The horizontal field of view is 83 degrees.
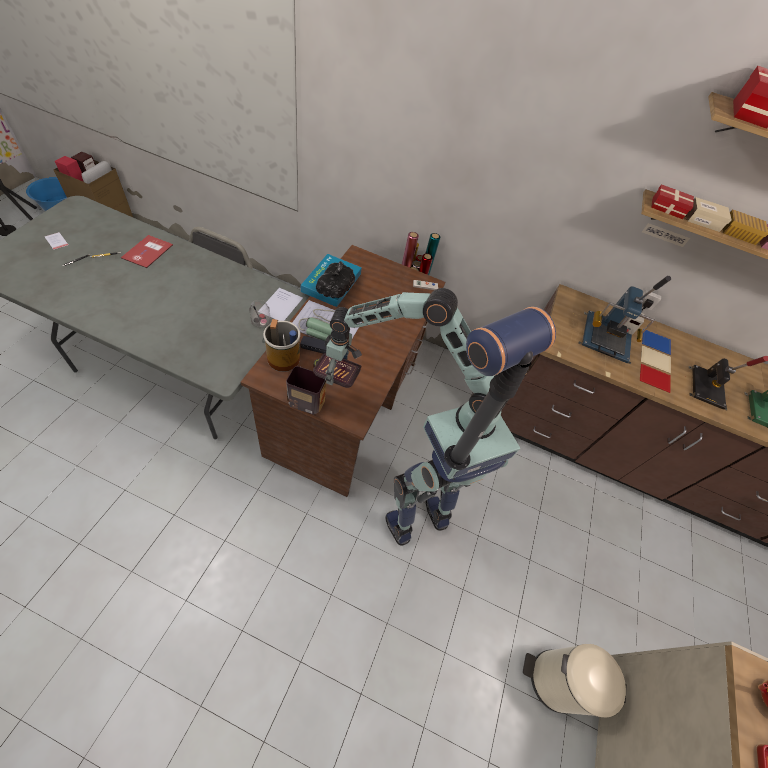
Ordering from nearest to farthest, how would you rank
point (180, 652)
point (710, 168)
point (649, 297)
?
point (710, 168)
point (180, 652)
point (649, 297)

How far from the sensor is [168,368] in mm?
1875

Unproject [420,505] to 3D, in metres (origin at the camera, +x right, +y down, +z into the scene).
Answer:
(0.208, 0.692, 2.460)

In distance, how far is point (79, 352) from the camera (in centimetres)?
270.6

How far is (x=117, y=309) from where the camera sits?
6.619ft

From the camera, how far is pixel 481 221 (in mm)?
2354

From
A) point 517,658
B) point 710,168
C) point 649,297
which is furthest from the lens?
point 649,297

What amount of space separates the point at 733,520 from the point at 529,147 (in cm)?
237.5

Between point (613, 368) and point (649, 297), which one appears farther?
point (649, 297)

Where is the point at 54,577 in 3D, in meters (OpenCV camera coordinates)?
(-1.528, 0.897, 2.001)

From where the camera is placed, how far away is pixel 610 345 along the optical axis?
2.163 metres

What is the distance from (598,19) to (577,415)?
5.689 ft

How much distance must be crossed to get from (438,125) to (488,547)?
86.29 inches

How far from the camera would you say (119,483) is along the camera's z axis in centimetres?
228.6

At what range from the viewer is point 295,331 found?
185.7 cm

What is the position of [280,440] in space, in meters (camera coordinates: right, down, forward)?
(-0.529, 0.289, 2.208)

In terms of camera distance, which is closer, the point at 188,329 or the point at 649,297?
the point at 188,329

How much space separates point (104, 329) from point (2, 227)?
2.221m

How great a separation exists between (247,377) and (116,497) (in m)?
1.069

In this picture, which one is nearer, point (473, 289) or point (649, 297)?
point (649, 297)

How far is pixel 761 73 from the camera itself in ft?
4.782

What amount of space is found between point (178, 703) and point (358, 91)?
2885 millimetres

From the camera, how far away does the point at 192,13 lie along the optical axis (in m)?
2.152
